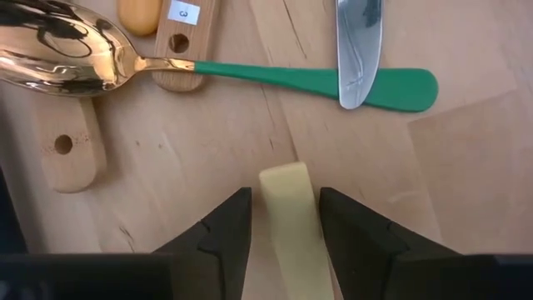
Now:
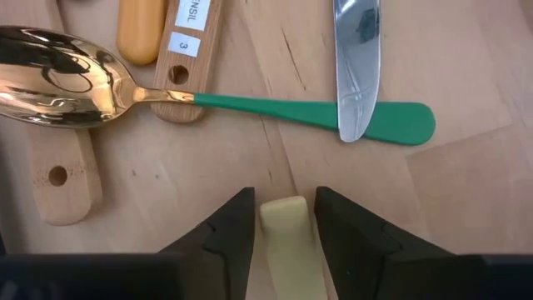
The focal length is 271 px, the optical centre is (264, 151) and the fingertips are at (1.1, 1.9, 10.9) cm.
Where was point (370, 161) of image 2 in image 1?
[371, 129]
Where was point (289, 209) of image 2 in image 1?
[290, 175]
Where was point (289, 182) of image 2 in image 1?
[290, 150]
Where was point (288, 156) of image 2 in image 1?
[289, 124]
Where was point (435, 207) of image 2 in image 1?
[437, 177]
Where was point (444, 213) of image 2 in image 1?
[445, 184]
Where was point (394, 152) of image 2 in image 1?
[395, 119]
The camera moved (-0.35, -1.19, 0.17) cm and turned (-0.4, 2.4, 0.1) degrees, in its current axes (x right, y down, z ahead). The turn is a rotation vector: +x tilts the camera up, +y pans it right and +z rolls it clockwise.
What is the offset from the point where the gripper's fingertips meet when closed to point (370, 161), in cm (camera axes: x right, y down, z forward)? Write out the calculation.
Same point in image 1: (371, 129)
Lens distortion: small
Without the rotation = (371, 129) rotated by (0.4, -2.4, -0.1) degrees = (358, 127)
Shift in y = 127 − 161 = -34 px
Pixels from centre = 127 − 151 = -24 px
Depth = (focal length × move down − pixels from centre × move ahead) ÷ shift = (271 × (-1.19) − (-24) × 0.17) ÷ (-34) = (-322.49 − (-4.08)) ÷ (-34) = -318.41 ÷ (-34) = 9.4 cm
Right of the camera = (x − centre x) × depth ÷ focal length = (370 − 264) × 9.4 ÷ 271 = 3.7 cm
Down from the camera = (y − centre y) × depth ÷ focal length = (161 − 151) × 9.4 ÷ 271 = 0.3 cm
Offset = (right, down, depth) − fingertips = (3.7, 0.3, 9.4) − (1.1, 1.9, 10.9) = (2.6, -1.6, -1.5) cm
Between the fingers? no
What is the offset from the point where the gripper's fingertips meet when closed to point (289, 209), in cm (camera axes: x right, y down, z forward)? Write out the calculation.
Same point in image 1: (290, 175)
Lens distortion: small
Without the rotation = (290, 175) rotated by (0.4, -2.4, -0.1) degrees = (279, 173)
Shift in y = 173 − 209 = -36 px
Pixels from centre = 173 − 151 = 22 px
Depth = (focal length × move down − pixels from centre × move ahead) ÷ shift = (271 × (-1.19) − 22 × 0.17) ÷ (-36) = (-322.49 − 3.74) ÷ (-36) = -326.23 ÷ (-36) = 9.1 cm
Right of the camera = (x − centre x) × depth ÷ focal length = (289 − 264) × 9.1 ÷ 271 = 0.8 cm
Down from the camera = (y − centre y) × depth ÷ focal length = (209 − 151) × 9.1 ÷ 271 = 1.9 cm
Offset = (right, down, depth) − fingertips = (0.8, 1.9, 9.1) − (1.1, 1.9, 10.9) = (-0.3, 0.0, -1.8) cm
Between the fingers? yes
